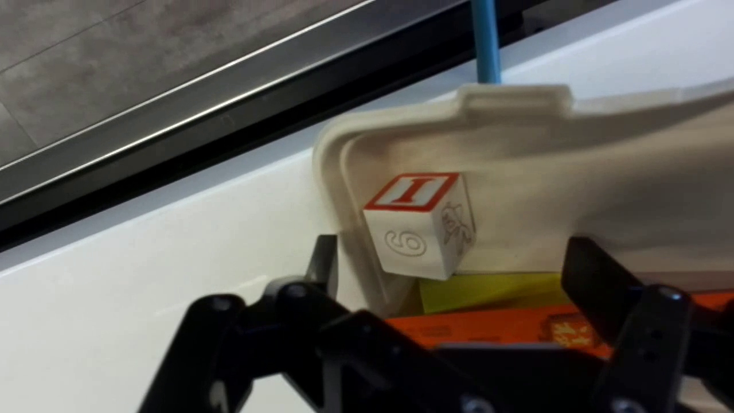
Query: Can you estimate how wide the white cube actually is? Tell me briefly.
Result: Just about 0.039 meters.
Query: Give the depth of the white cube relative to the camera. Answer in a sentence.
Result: It's 0.139 meters away.
